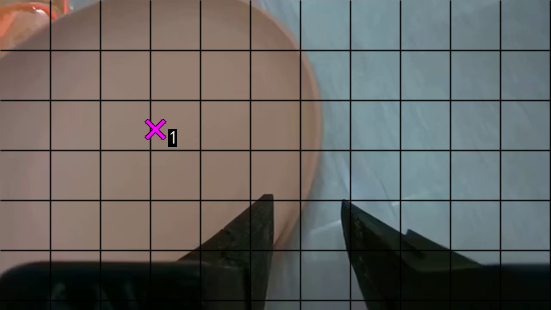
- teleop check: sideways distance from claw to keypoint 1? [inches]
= left by 3.3
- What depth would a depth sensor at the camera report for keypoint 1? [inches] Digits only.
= 6.5
